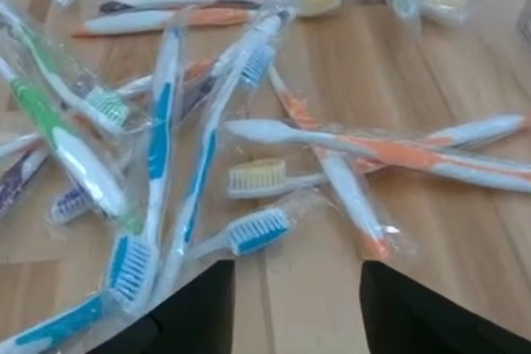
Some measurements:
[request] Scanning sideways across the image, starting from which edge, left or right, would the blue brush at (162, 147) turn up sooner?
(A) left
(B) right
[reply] (A) left
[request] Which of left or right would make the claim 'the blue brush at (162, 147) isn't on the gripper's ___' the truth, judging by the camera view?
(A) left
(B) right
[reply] (B) right
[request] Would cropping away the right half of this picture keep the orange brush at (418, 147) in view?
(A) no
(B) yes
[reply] (A) no
